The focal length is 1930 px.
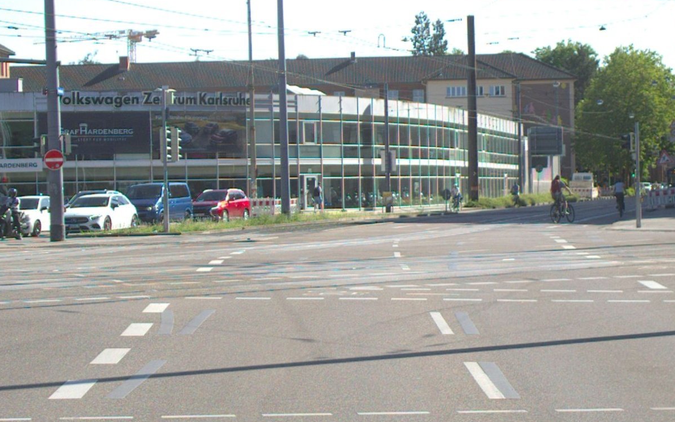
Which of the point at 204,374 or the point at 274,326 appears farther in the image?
the point at 274,326

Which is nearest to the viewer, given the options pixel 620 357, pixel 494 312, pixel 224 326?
pixel 620 357

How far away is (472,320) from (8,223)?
136 feet

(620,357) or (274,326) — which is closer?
(620,357)

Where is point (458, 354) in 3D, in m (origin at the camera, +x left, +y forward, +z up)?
(-1.16, 18.43, -1.36)

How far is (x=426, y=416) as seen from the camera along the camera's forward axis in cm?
1356

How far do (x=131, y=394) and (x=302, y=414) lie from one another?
1.97m

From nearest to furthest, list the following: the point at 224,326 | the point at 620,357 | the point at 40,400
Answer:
1. the point at 40,400
2. the point at 620,357
3. the point at 224,326

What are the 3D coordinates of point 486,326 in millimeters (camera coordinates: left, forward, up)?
(-1672, 21606, -1286)

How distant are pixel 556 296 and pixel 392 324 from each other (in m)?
4.84

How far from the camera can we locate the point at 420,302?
25.0 meters

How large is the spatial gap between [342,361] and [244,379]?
181 cm

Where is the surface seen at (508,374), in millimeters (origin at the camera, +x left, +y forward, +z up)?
(-1477, 16641, -1404)

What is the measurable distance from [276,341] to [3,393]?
494cm

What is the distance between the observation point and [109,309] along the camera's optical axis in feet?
77.6

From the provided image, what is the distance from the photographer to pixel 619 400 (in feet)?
48.1

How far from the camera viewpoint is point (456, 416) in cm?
1355

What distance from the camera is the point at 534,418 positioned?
13.5 m

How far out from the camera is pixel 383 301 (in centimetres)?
2499

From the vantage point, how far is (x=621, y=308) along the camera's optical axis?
24.2 metres

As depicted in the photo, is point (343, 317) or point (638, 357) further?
point (343, 317)

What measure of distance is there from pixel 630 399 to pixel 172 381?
381cm

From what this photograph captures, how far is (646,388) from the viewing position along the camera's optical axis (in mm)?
15619
